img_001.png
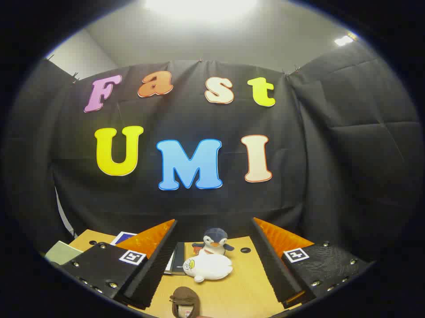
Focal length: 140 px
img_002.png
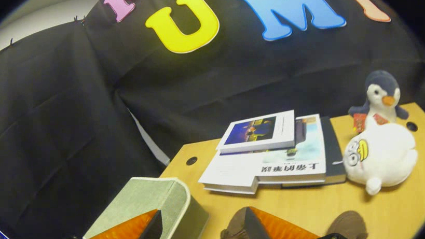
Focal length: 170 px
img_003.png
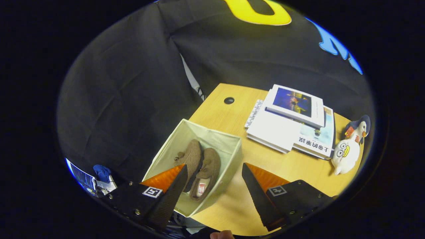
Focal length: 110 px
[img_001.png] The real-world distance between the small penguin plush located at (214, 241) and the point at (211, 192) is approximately 332 mm.
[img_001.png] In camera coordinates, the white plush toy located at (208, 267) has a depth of 373 mm.
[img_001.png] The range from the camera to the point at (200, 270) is 362 mm.
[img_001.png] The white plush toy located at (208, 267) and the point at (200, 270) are 38 mm apart.
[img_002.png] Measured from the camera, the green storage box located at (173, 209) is 308 mm away.
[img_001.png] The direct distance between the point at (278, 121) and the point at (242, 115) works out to 247 mm.
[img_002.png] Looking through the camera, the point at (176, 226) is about 258 mm away.
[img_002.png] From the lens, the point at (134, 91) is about 936 mm away.
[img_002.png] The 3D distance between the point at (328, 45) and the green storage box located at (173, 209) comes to 728 mm.
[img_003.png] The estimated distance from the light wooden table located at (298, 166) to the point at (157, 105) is 963 mm.
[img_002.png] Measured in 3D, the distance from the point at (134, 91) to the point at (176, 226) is 895 mm.
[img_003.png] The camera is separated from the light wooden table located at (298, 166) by 283 mm.
